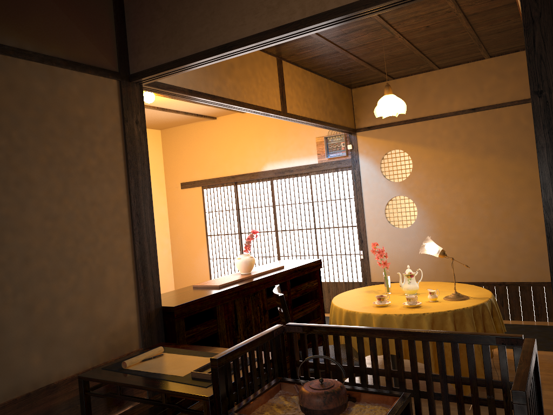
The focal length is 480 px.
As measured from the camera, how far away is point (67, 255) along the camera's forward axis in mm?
2613

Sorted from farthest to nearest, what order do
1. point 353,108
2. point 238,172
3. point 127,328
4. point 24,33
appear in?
point 238,172
point 353,108
point 127,328
point 24,33

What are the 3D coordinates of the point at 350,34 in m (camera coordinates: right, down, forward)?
(0.67, -1.44, 4.34)

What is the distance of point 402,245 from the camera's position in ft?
20.1

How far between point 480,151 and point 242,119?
3.47m

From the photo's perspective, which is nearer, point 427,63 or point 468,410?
point 468,410

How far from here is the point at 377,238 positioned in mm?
6308

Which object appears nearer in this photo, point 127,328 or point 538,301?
point 127,328

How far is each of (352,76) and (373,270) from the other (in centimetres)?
252

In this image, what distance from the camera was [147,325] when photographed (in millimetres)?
3023

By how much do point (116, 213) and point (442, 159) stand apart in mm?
4236

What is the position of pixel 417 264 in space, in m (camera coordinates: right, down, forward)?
(1.78, 0.89, 6.04)

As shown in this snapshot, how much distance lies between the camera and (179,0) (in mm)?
2868

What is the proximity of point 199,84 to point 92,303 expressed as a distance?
183 cm

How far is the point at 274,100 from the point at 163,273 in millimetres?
4451

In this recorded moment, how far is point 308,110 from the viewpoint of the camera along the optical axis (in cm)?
528

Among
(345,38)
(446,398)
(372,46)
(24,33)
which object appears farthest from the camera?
(372,46)

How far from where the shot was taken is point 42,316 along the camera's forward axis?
2460mm

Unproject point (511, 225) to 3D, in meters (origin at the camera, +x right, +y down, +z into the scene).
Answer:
(2.69, 0.36, 5.48)

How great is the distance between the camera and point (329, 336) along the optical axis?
162 inches

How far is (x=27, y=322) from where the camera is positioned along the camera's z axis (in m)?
2.39

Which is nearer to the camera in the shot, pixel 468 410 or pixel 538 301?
pixel 468 410

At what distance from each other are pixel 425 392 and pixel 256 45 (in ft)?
6.31
